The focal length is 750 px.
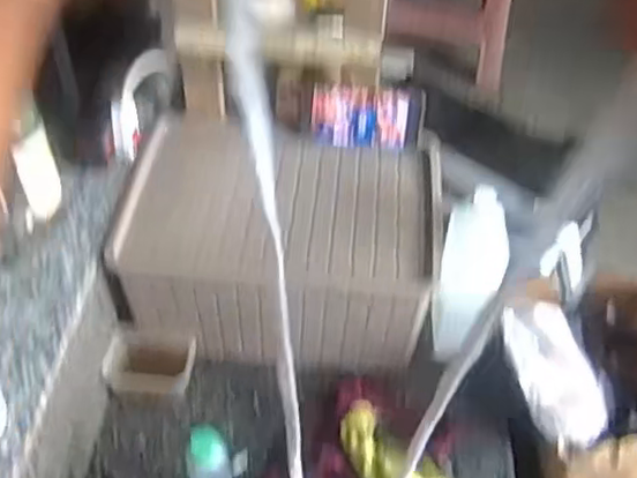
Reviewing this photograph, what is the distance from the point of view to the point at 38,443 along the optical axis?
28.31 inches

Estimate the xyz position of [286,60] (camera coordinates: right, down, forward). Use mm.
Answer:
(-41, -229, 979)

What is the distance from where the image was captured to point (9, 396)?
28.65 inches

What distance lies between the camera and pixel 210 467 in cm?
75.3

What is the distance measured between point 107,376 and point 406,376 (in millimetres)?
376

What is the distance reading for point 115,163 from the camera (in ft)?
3.192

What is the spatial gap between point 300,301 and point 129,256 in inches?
8.27

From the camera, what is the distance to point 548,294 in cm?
105.2

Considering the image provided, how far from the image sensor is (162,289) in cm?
90.5

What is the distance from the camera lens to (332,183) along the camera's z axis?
3.234 feet

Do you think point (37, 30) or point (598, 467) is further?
point (598, 467)

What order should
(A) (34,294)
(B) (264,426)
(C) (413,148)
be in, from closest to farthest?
(A) (34,294)
(B) (264,426)
(C) (413,148)

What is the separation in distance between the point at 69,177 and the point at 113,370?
0.799 feet

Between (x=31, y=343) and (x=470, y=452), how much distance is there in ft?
1.732

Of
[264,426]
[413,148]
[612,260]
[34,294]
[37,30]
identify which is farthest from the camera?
[612,260]

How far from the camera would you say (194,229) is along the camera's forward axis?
0.909m

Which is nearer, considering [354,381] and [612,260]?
[354,381]

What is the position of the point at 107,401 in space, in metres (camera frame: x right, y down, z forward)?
(-0.261, 0.201, 0.920)

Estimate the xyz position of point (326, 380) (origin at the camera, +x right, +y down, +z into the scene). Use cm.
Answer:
(0.9, 17.5, 92.7)

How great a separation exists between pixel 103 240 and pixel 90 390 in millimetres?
177

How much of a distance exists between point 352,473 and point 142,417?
27.3 cm

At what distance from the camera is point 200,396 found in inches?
36.69
